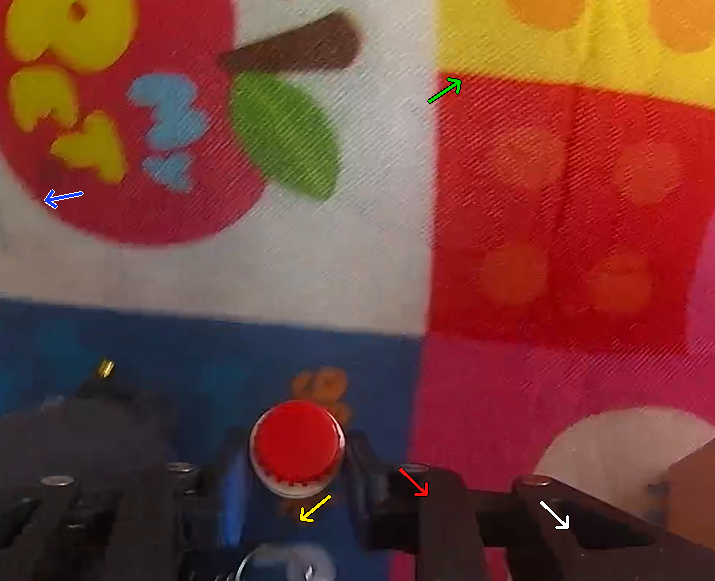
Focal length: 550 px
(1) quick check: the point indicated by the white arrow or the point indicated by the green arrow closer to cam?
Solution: point indicated by the white arrow
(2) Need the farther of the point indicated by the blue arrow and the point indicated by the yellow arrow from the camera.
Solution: point indicated by the blue arrow
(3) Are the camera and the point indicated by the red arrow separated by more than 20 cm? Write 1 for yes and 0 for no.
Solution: 0
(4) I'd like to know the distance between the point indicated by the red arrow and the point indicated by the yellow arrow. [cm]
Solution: 9.4
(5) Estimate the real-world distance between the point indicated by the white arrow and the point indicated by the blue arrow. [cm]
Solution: 20.6
